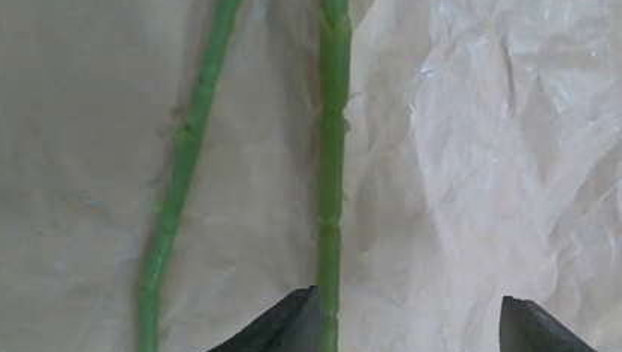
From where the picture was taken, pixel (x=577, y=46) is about 6.4 inches away.
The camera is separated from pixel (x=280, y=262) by 6.8 inches.
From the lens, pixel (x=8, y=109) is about 6.0 inches away.
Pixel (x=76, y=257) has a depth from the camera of 6.4 inches.
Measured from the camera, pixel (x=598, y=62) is 6.4 inches away.
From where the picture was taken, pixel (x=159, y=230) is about 6.5 inches away.
